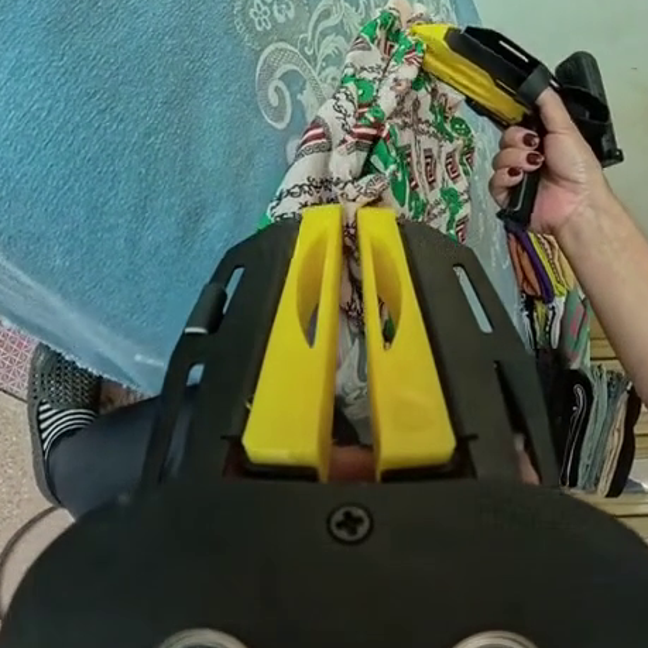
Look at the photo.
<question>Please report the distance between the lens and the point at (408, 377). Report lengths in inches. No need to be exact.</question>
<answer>about 3 inches</answer>
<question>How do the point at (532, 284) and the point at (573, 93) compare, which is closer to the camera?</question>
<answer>the point at (573, 93)</answer>
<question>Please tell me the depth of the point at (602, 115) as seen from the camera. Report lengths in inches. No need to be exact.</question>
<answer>about 9 inches</answer>
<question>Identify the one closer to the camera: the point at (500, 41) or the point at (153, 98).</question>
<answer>the point at (153, 98)</answer>
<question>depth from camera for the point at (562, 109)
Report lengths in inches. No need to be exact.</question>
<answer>about 9 inches</answer>
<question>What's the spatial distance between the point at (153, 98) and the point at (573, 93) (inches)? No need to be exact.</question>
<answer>about 11 inches</answer>
